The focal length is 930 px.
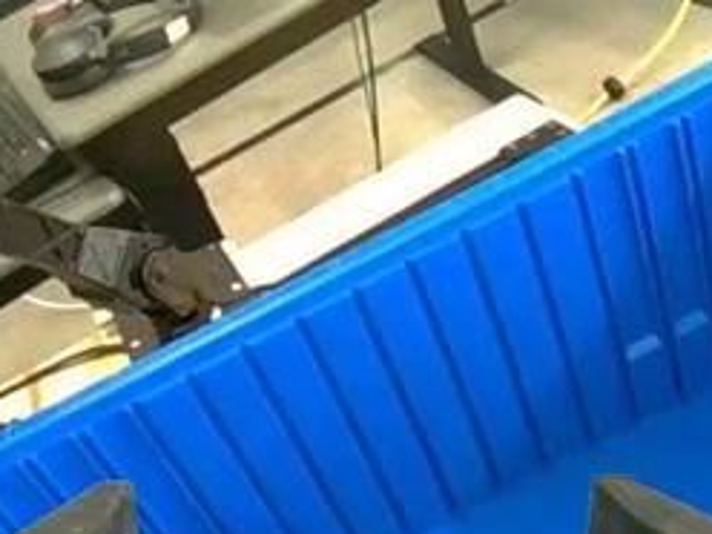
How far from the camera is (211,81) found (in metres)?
1.00

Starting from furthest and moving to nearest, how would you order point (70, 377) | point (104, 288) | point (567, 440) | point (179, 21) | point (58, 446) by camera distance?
point (179, 21)
point (70, 377)
point (104, 288)
point (567, 440)
point (58, 446)

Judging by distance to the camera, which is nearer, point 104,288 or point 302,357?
point 302,357

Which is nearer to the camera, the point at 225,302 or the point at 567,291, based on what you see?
the point at 567,291

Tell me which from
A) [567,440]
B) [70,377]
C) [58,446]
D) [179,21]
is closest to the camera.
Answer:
[58,446]

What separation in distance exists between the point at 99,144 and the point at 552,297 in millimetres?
628

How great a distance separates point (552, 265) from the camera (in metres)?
0.50

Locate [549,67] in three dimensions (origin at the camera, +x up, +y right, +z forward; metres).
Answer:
(0.588, 0.571, 2.895)

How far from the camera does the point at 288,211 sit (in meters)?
2.76

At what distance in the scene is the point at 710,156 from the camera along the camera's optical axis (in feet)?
1.66

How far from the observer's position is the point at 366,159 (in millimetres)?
2861

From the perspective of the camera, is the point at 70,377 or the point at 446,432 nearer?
the point at 446,432

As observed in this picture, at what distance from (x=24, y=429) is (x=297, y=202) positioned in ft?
7.70

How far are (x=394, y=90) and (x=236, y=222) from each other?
747 mm

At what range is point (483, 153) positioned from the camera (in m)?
0.89

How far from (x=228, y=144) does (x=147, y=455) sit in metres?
2.84

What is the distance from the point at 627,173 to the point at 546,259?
0.06m

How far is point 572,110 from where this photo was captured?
2660 mm

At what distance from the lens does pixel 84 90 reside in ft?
3.40

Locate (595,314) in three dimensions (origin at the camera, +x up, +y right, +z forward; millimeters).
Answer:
(-27, 132, 528)

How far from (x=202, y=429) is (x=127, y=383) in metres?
0.05

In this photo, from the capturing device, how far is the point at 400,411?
515 mm

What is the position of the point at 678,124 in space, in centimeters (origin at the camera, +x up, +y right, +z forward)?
(7.0, 16.1, 49.0)
